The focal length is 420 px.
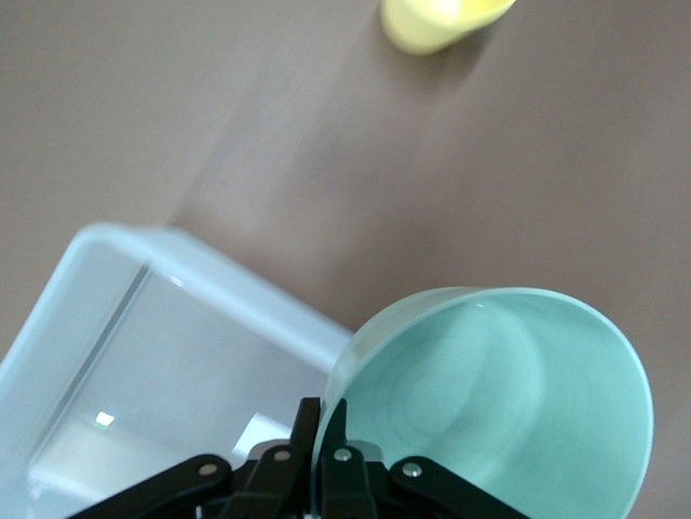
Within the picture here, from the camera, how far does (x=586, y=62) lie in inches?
11.94

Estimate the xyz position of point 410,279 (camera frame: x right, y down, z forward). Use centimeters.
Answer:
(4.7, 1.2, 32.0)

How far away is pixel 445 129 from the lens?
30.2 centimetres

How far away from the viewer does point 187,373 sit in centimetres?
31.4

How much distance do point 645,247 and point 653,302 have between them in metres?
0.048

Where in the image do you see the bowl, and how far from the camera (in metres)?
(507, 401), 0.191 metres

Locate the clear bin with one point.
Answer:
(120, 358)

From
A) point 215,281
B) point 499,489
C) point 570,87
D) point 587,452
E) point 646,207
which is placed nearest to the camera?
point 587,452

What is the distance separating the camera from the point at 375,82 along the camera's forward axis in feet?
0.955

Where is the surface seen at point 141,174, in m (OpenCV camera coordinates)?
(-0.142, -0.062, 0.286)

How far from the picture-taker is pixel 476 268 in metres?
0.323

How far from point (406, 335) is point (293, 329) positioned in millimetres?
74

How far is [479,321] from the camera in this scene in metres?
0.183

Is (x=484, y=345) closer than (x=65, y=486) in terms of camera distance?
Yes

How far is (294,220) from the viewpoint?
30.2cm

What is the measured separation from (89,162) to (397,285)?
0.764 ft

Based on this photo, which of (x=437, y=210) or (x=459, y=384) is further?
(x=437, y=210)

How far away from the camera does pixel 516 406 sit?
0.623 feet

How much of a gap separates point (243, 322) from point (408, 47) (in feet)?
0.748
